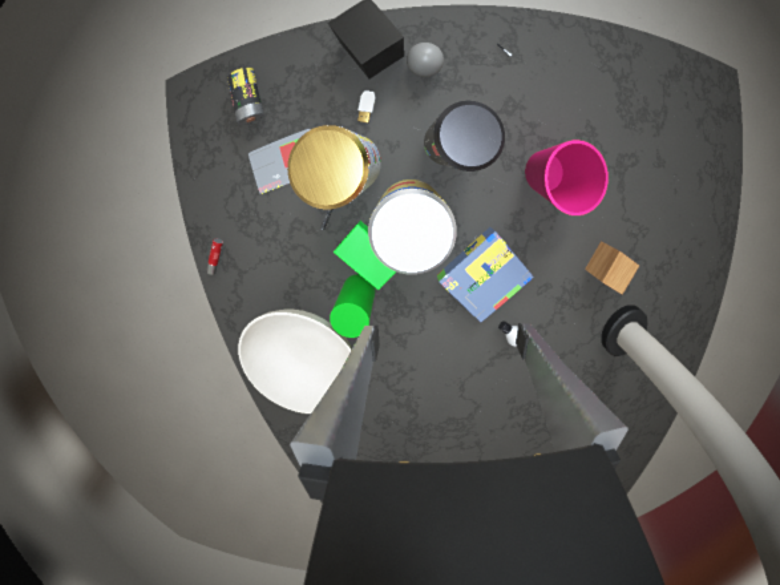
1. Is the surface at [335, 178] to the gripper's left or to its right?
left
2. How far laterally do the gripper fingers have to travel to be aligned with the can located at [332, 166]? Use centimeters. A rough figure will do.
8 to the left
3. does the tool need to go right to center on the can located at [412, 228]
no
